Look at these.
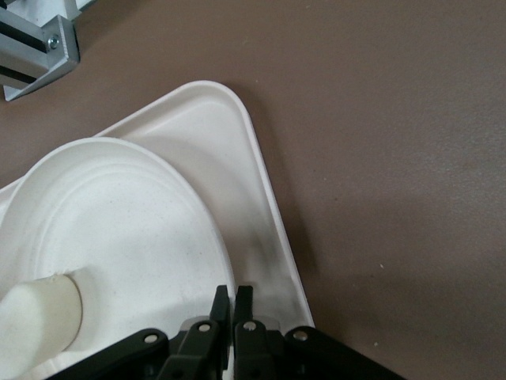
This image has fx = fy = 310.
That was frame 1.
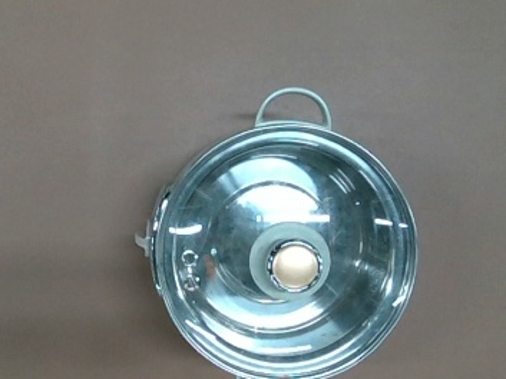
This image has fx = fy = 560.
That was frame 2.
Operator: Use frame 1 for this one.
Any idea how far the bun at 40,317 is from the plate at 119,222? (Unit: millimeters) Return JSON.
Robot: {"estimate_mm": 73}
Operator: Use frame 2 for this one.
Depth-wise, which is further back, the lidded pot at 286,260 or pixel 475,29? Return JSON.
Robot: {"estimate": "pixel 475,29"}
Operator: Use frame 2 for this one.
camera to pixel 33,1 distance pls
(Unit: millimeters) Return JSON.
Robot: {"estimate_mm": 610}
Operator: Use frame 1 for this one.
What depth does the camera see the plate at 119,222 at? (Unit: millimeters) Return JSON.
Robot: {"estimate_mm": 195}
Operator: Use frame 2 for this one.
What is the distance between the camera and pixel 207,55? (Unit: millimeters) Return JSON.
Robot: {"estimate_mm": 631}
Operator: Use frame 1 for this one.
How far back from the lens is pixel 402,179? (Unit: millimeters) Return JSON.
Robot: {"estimate_mm": 145}
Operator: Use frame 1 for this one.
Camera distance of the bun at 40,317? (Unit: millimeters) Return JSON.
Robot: {"estimate_mm": 185}
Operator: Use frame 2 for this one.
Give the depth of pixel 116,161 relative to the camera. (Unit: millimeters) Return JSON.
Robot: {"estimate_mm": 625}
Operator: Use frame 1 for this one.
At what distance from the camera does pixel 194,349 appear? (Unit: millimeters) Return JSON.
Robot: {"estimate_mm": 100}
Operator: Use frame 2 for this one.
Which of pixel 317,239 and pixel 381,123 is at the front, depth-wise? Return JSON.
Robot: {"estimate": "pixel 317,239"}
